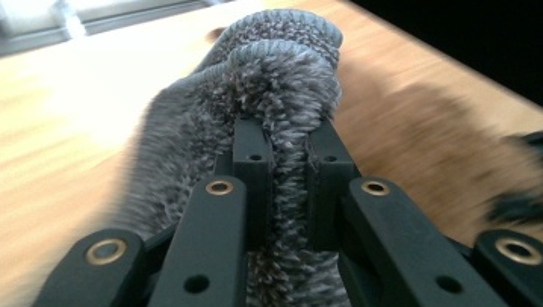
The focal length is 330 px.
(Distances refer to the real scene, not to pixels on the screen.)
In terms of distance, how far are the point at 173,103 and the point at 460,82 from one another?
44.3 centimetres

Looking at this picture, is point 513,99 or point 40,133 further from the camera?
point 513,99

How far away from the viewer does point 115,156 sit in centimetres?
29.4

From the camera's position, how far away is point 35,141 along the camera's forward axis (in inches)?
11.50

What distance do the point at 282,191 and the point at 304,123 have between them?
2.2 centimetres

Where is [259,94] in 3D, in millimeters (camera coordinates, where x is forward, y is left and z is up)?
(108, 4, 20)

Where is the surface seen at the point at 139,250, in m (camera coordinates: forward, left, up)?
(0.061, 0.024, -0.018)

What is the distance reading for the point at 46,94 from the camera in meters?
0.334

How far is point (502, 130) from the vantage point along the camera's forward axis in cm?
39.1

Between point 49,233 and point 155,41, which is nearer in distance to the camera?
point 49,233

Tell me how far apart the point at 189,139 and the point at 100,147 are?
0.717 feet

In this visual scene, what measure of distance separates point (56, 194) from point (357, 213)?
27.0 centimetres

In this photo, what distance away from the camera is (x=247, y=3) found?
0.533 metres

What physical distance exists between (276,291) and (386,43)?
487 mm

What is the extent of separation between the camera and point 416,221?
67 mm

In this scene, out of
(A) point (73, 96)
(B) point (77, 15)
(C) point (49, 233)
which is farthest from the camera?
(B) point (77, 15)

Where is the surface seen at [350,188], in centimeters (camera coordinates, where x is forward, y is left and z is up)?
(7.8, -1.8, -0.8)

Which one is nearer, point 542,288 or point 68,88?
point 542,288

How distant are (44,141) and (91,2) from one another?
5.786 ft

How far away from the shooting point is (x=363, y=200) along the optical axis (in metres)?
0.073

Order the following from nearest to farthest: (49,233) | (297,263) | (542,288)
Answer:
(542,288) < (297,263) < (49,233)

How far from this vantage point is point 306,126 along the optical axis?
10.1 centimetres

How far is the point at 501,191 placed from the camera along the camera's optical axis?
20.0cm
